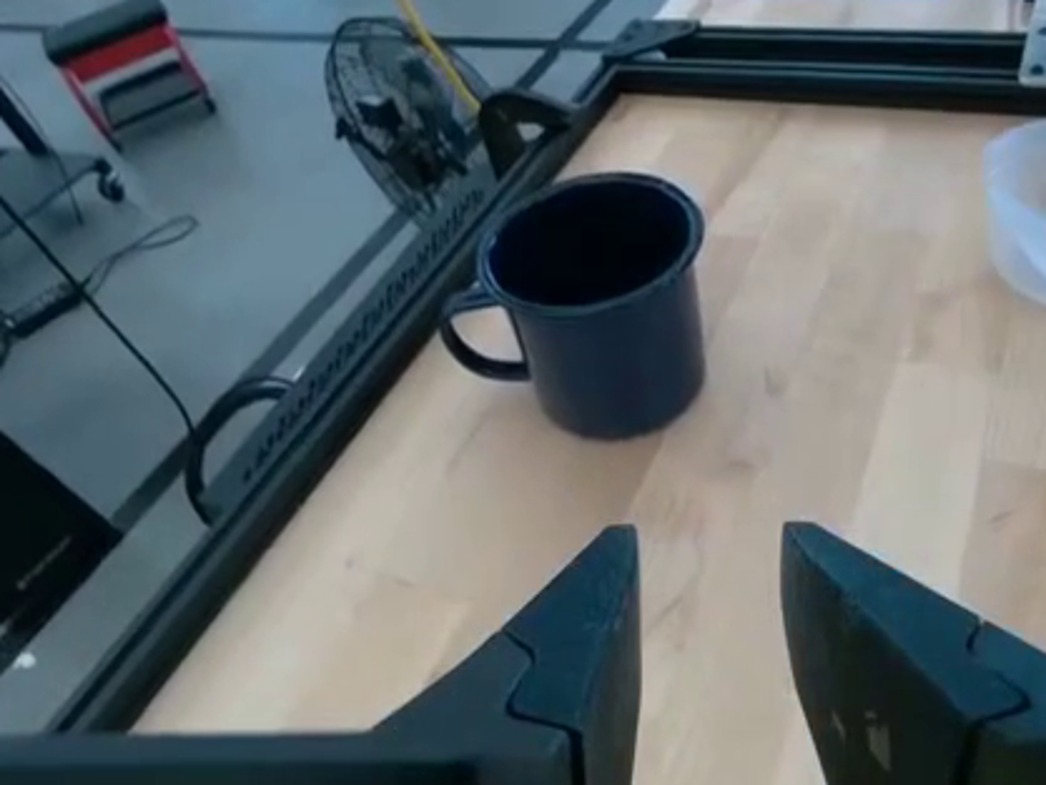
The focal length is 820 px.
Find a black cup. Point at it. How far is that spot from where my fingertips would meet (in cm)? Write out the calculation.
Where the fingertips would meet: at (704, 549), depth ≈ 11.0 cm
Black cup: at (585, 259), depth ≈ 40.5 cm
Ahead = object depth − fingertip depth = 40.5 − 11.0 = 29.5 cm
Right of the fingertips ≈ -3.2 cm
Down from the fingertips ≈ -9.2 cm
Distance = √(ahead² + right² + down²) = √(29.5² + (-3.2)² + (-9.2)²) = 31.1 cm
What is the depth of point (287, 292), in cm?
213.6
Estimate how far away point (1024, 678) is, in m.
0.064
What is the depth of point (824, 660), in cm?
8.8
